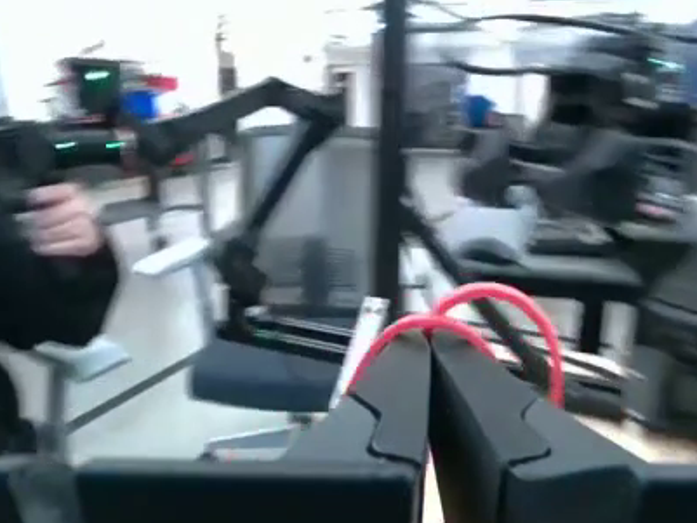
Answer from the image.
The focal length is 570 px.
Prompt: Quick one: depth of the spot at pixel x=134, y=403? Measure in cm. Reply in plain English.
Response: The spot at pixel x=134, y=403 is at a depth of 231.1 cm.

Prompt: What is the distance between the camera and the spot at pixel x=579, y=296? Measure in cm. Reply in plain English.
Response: In camera coordinates, the spot at pixel x=579, y=296 has a depth of 100.5 cm.

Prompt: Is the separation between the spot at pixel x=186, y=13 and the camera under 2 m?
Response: no

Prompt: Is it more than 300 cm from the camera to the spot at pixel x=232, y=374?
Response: no

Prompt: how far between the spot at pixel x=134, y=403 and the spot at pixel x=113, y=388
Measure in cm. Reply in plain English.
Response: The vector from the spot at pixel x=134, y=403 to the spot at pixel x=113, y=388 has a length of 19.0 cm.

